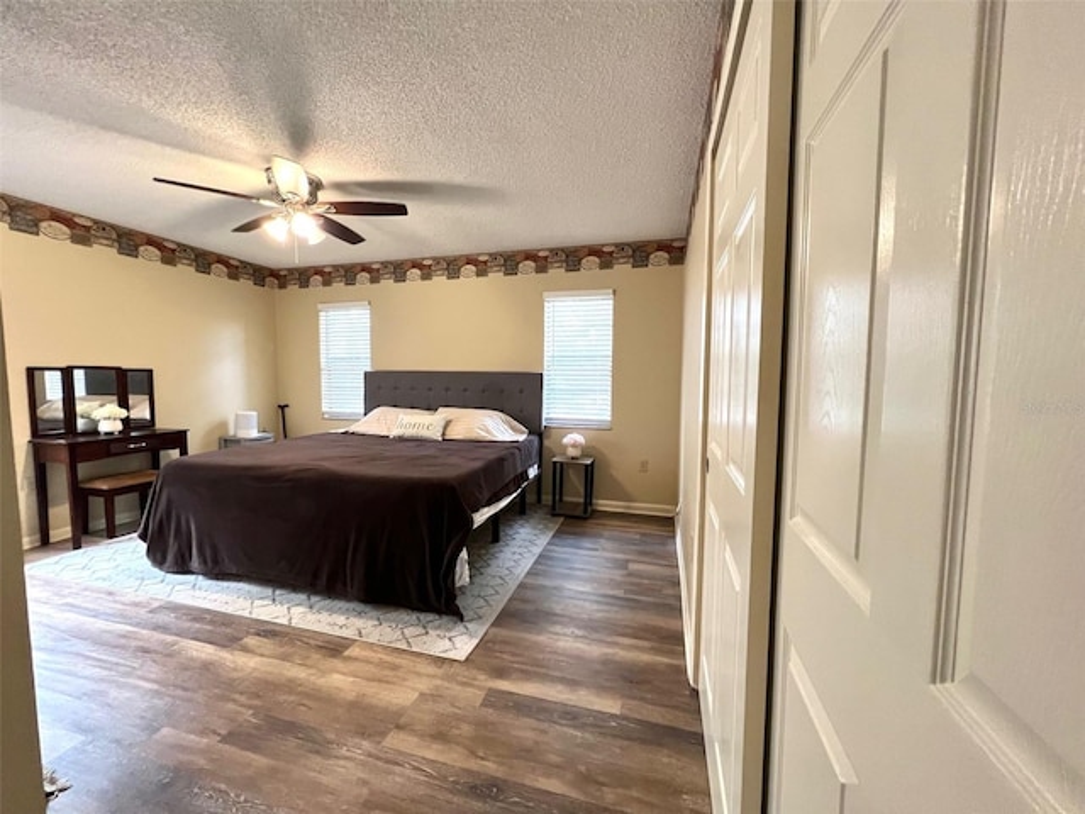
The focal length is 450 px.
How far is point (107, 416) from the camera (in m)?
3.572
